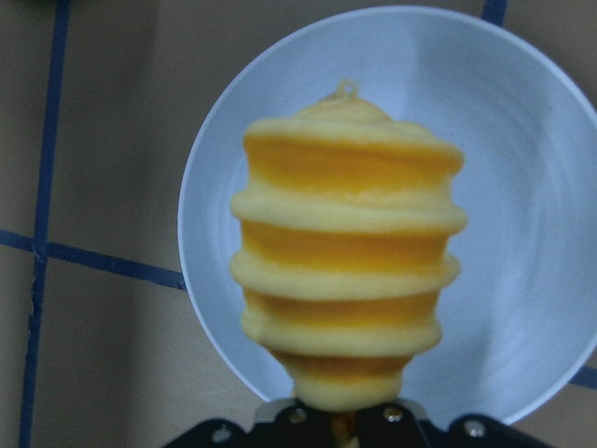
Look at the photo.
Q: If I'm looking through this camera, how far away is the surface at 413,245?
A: Looks like 0.109 meters.
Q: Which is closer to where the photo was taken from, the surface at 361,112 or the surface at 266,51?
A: That would be the surface at 361,112.
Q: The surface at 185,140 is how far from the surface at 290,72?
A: Roughly 0.075 meters.
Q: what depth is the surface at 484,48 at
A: Its depth is about 0.185 meters.
